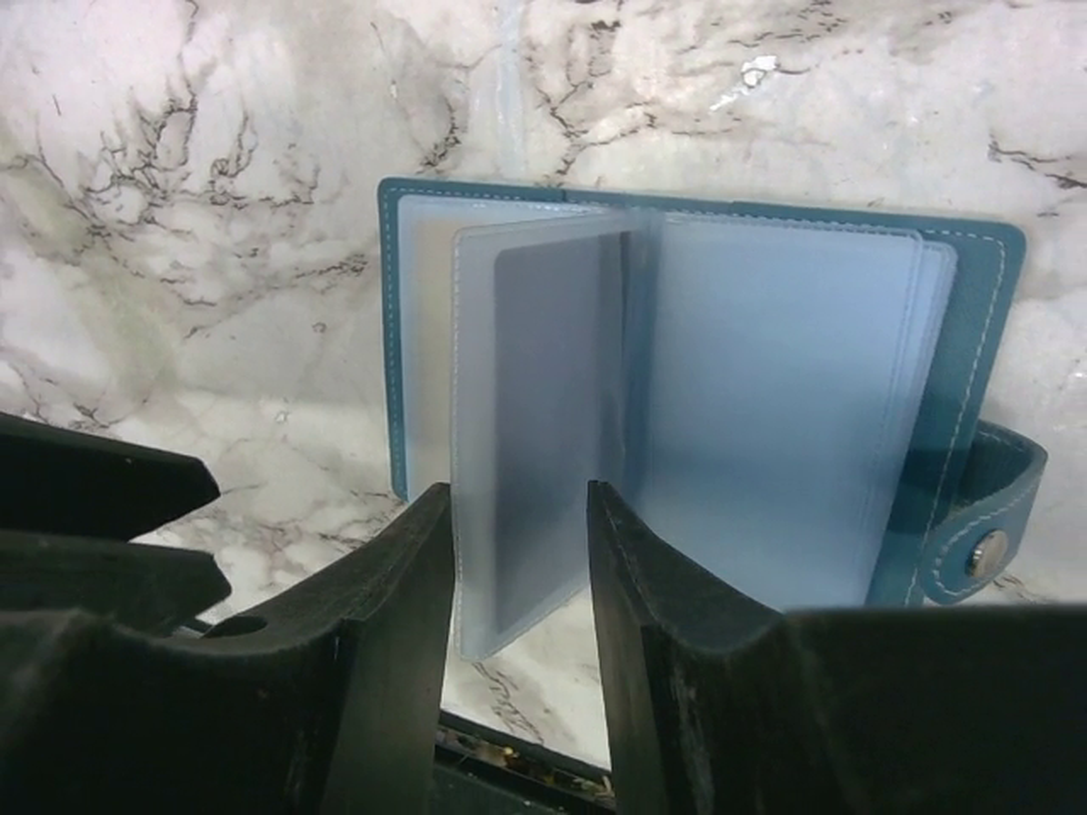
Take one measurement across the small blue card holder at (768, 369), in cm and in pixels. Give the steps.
True size ≈ 16.3 cm
Opposite edges: (390, 421), (985, 385)
Size in pixels = √((985 − 390)² + (421 − 385)²) = 596 px
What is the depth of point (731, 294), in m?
0.153
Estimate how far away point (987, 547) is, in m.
0.114
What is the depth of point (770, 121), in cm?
14.6
